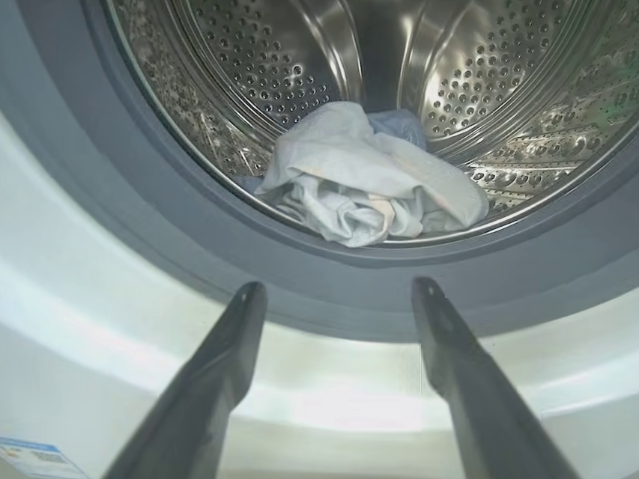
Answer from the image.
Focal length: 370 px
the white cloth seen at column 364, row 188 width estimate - 5 in
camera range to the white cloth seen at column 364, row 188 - 10 in
